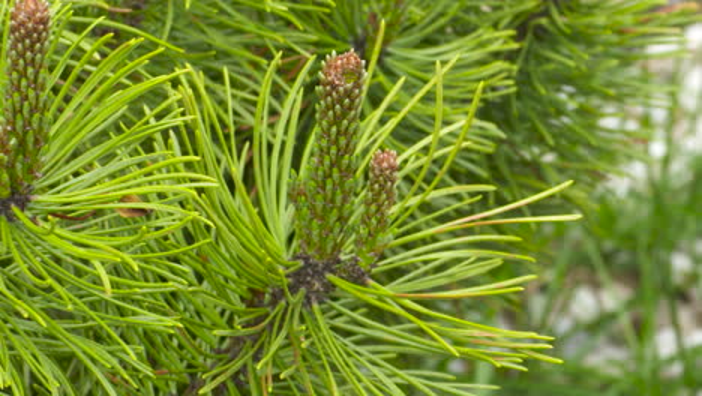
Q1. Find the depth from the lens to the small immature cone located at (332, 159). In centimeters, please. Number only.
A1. 30.4

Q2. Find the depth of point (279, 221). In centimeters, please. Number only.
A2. 33.2

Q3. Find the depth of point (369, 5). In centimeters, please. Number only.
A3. 39.5

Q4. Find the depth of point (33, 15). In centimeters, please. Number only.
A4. 28.0

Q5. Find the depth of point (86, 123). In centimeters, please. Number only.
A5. 30.8

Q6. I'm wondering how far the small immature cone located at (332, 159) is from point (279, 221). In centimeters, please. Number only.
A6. 3.3

